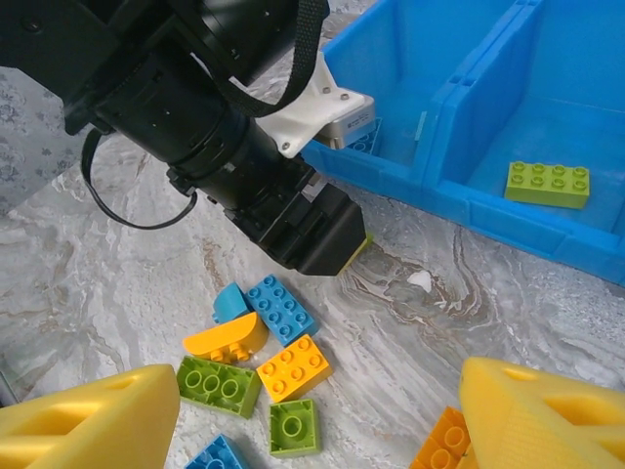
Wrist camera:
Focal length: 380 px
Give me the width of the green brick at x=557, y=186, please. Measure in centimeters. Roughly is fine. I'd say 4 centimeters.
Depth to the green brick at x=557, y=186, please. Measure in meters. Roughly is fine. The depth is 0.32 meters.
